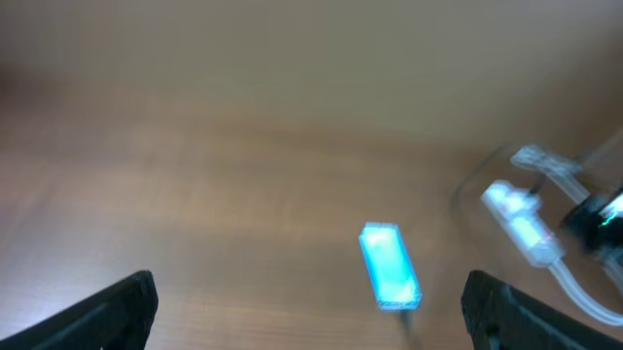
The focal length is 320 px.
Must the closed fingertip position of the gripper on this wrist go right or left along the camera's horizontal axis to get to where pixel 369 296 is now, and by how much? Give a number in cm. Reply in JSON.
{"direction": "right", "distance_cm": 8.9}

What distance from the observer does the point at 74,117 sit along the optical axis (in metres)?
0.62

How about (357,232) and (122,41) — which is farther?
(122,41)

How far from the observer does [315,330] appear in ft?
1.39

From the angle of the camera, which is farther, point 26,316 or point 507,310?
point 26,316

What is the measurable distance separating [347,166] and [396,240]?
0.21 meters

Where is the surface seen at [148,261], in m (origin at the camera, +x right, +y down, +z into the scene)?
(-0.230, 0.120, 0.441)

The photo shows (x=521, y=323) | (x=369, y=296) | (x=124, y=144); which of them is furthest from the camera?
(x=124, y=144)

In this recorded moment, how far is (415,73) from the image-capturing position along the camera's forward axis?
76.2 cm

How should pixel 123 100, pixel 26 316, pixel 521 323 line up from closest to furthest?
pixel 521 323
pixel 26 316
pixel 123 100

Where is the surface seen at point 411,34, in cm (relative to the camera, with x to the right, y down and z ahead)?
(22.1, -31.5, 69.8)

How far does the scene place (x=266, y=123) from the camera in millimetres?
765

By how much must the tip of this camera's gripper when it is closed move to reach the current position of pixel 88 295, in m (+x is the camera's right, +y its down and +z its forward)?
(-0.279, 0.116, 0.295)

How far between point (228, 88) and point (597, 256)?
0.91 meters

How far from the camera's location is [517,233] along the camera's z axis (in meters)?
0.67

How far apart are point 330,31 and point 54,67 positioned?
2.061ft

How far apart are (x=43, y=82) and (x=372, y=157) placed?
2.485ft

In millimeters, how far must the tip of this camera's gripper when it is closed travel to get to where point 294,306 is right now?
379

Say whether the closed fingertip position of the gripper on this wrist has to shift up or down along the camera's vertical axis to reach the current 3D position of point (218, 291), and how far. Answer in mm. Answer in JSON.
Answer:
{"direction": "down", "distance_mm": 125}

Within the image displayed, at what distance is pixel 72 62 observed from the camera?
0.70m

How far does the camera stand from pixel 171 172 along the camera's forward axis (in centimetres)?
57.6

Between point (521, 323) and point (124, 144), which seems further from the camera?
point (124, 144)

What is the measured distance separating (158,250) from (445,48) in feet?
2.36

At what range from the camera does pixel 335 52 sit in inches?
28.29

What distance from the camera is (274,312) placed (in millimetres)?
429

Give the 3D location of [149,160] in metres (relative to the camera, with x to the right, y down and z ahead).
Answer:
(-0.303, -0.028, 0.586)

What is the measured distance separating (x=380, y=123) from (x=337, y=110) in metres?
0.13
